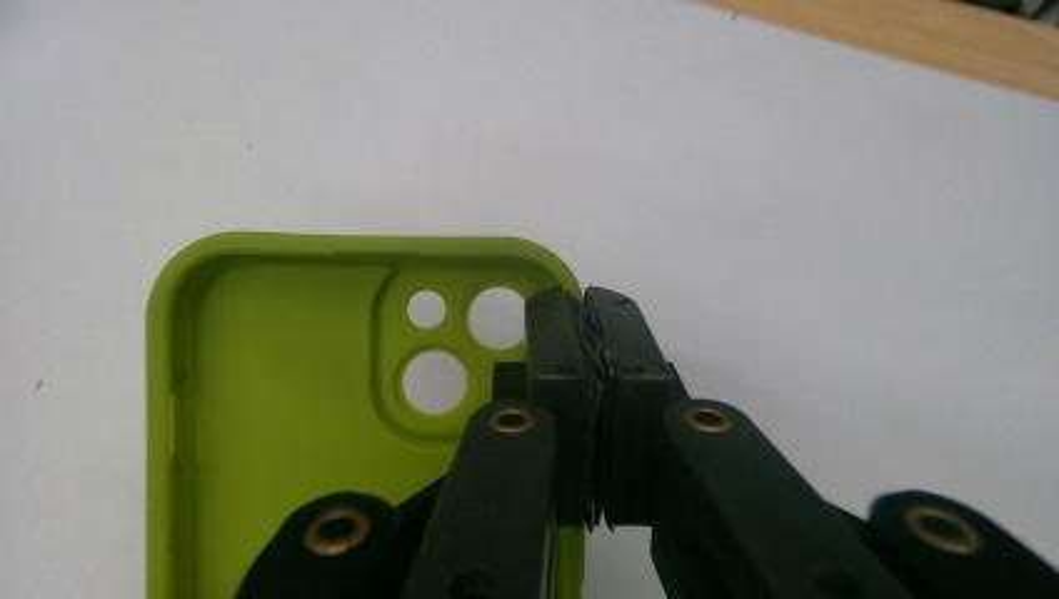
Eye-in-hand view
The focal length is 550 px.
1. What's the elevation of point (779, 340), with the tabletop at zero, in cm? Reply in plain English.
Measured up from the tabletop, point (779, 340) is at 0.0 centimeters.
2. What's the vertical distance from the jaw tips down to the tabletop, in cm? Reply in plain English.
To bring its tips level with the tabletop, the hand must descend 7.2 centimeters.
